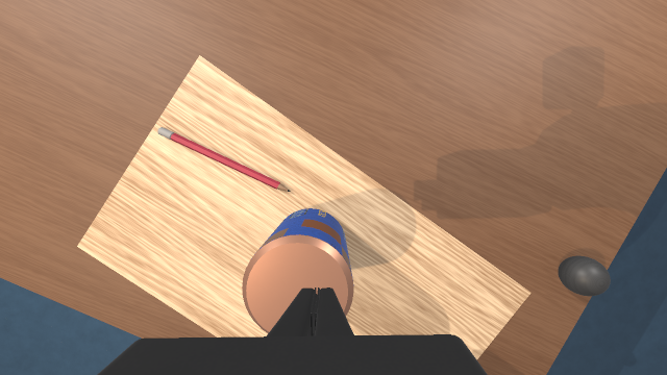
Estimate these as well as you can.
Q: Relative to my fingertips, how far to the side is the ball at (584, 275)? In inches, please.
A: Right by 9.6 in
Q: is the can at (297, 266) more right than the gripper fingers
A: No
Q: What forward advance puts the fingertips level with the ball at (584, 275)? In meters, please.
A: 0.124 m
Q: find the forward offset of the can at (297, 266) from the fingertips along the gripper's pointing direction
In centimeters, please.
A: 4.3 cm
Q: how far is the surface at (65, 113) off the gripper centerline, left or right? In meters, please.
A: Left by 0.265 m
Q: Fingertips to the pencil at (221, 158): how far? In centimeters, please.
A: 19.2 cm
